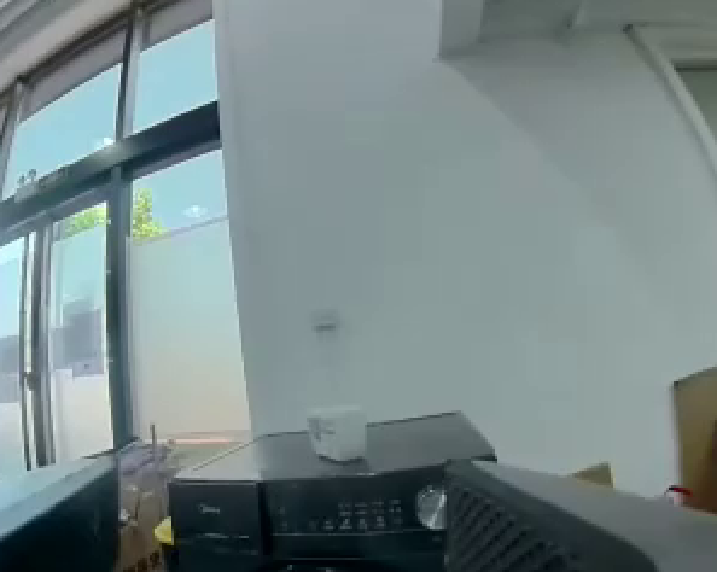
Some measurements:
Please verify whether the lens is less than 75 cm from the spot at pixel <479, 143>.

no

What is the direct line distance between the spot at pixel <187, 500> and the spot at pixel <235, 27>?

approx. 240.7 cm

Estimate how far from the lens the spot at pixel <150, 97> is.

approx. 232.1 cm

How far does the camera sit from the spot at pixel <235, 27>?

approx. 186.5 cm

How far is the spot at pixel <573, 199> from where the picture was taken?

approx. 146.3 cm

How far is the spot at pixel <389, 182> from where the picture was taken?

approx. 155.5 cm

